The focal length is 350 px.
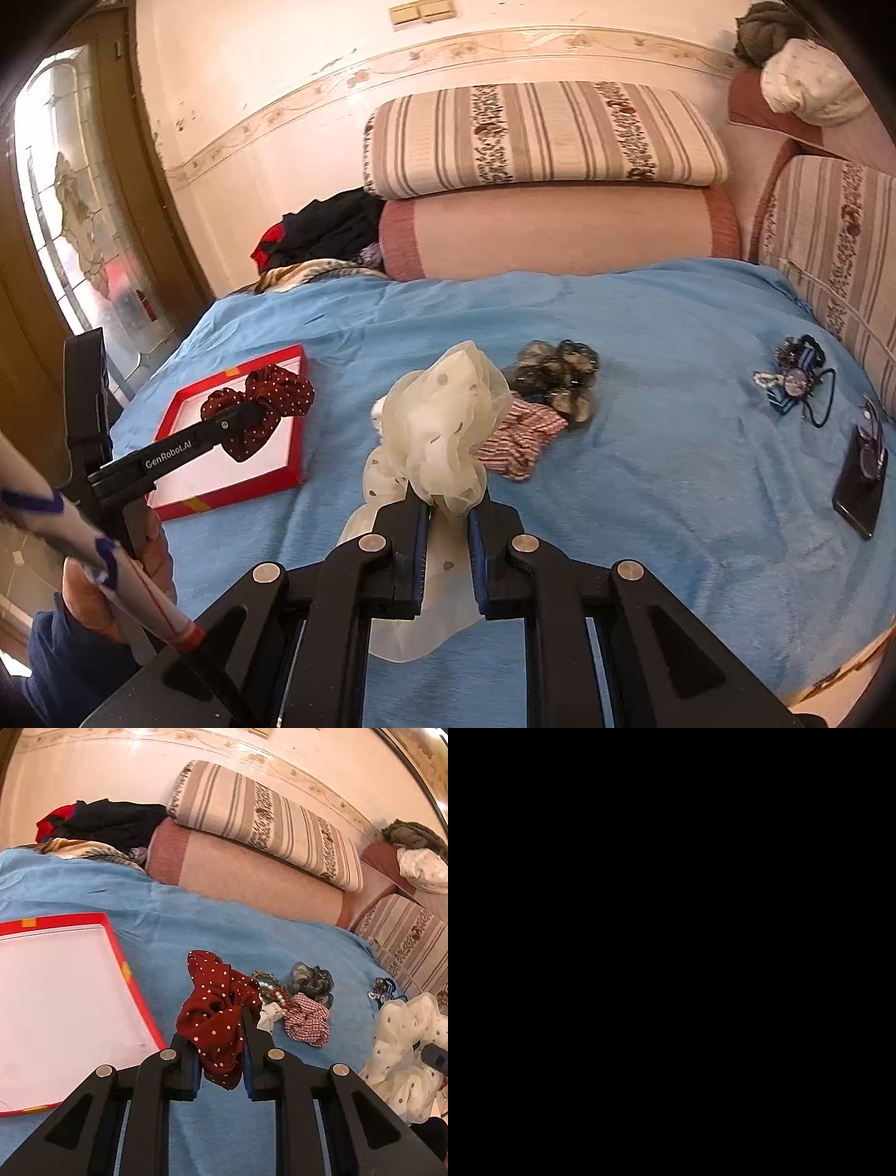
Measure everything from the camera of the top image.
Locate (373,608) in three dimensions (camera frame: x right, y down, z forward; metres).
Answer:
(-0.015, 0.049, 0.063)

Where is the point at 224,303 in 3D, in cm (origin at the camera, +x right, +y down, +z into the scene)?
(-56.2, -21.5, 74.0)

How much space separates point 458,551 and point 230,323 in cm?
81.1

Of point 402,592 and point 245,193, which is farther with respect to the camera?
point 245,193

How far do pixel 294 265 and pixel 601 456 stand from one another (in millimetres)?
787

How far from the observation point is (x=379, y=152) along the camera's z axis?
1.867 feet

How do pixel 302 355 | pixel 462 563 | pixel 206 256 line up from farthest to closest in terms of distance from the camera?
pixel 206 256 → pixel 302 355 → pixel 462 563

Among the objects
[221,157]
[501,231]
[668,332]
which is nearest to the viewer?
[668,332]

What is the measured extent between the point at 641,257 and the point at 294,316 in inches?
27.90

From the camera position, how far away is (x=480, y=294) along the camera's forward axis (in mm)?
577

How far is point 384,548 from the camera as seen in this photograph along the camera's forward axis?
0.073m

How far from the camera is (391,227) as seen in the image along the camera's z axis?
69.0cm

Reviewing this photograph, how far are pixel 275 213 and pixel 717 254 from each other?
1.266 meters

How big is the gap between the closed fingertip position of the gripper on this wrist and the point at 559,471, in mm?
194

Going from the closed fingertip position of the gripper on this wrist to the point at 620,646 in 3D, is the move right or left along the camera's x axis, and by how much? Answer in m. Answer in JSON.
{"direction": "right", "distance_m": 0.034}

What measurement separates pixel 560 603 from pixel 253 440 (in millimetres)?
242

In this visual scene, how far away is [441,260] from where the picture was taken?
2.196ft

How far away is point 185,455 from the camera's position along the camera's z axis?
15.1 cm

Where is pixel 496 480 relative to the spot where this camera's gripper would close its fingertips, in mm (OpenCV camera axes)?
(46, 45, 164)

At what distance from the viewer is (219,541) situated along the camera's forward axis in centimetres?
27.9

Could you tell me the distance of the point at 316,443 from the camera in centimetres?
37.7

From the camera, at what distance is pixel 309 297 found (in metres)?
0.688

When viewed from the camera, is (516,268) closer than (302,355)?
No

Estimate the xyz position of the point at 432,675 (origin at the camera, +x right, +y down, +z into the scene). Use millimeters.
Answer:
(-7, 196, 174)

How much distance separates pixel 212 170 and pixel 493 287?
44.92 inches

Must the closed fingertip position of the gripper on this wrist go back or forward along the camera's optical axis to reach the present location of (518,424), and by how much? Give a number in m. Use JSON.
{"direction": "forward", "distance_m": 0.175}

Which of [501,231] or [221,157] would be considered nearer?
[501,231]
